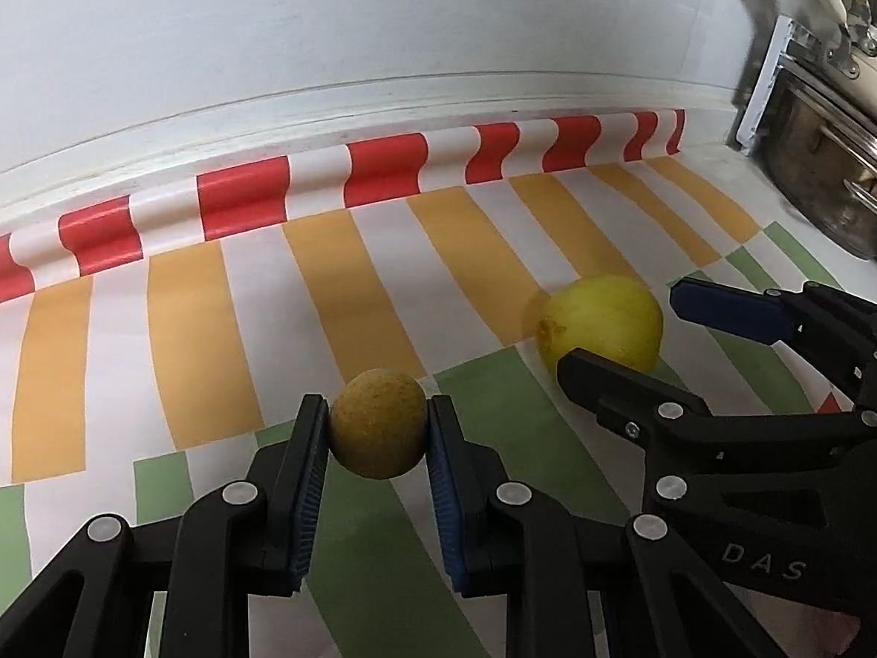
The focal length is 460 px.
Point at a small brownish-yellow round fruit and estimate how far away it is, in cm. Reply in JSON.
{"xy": [379, 412], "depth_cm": 10.6}
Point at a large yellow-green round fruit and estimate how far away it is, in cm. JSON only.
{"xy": [610, 315], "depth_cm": 14.2}
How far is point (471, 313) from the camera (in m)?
0.196
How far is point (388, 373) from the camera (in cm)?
11.5
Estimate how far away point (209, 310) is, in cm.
19.1
